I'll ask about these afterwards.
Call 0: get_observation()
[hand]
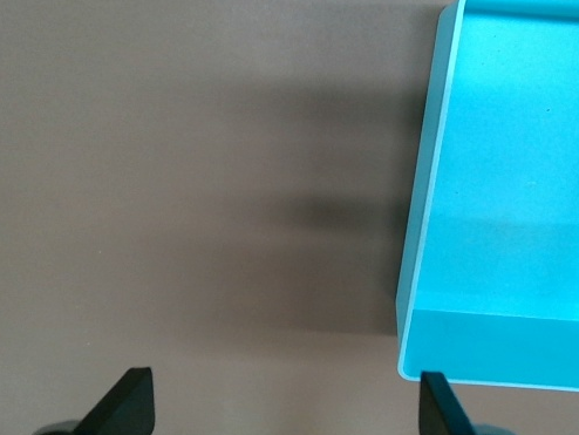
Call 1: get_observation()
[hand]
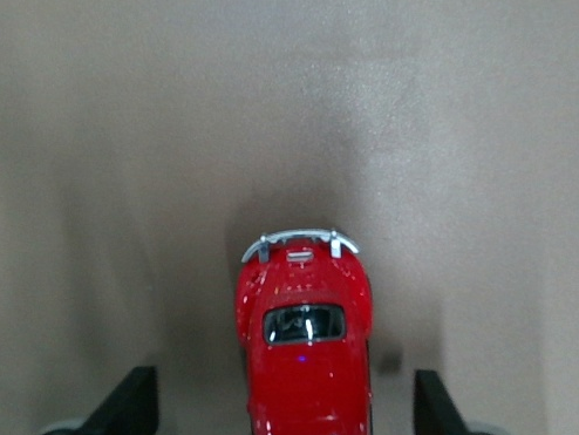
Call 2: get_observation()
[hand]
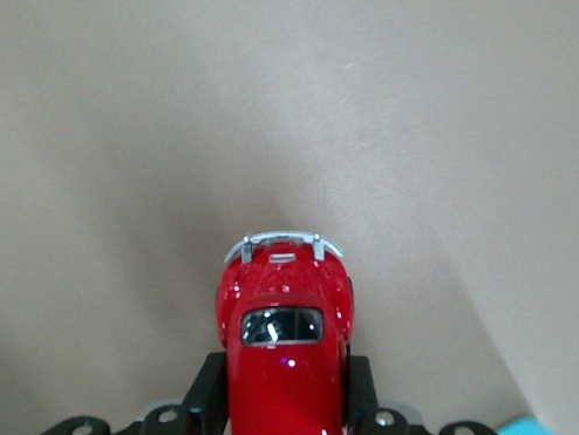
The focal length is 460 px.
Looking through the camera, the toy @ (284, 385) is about 132 millimetres away.
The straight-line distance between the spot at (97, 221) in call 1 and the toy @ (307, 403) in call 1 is 99 millimetres.
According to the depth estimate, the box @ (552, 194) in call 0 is 423 millimetres from the camera.
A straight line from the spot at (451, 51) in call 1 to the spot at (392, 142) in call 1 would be 38 millimetres long.
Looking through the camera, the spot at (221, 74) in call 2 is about 246 millimetres away.
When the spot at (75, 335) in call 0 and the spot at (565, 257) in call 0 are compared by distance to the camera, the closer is the spot at (565, 257) in call 0.
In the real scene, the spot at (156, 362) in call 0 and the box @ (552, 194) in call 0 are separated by 473 millimetres, point to point.
